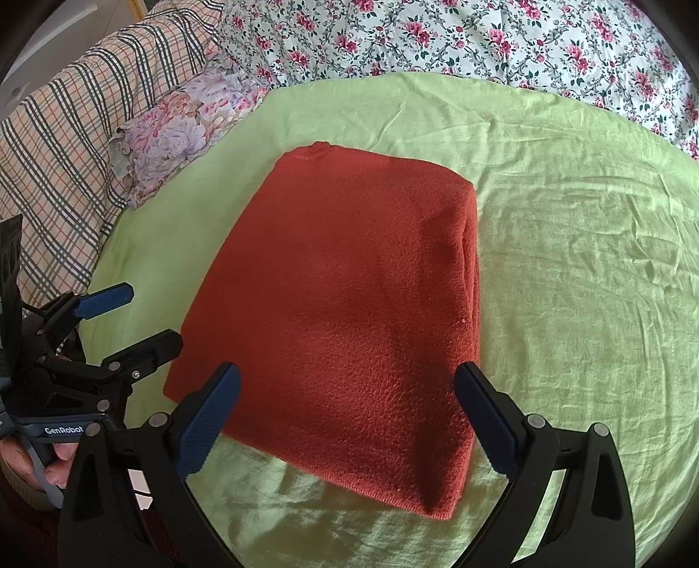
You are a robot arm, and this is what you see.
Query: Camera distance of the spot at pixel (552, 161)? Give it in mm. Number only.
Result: 222
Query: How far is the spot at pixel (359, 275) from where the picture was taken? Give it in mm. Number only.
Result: 185
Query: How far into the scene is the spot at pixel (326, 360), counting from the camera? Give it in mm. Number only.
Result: 158
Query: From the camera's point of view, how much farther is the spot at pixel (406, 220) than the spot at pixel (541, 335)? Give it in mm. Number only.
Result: 60
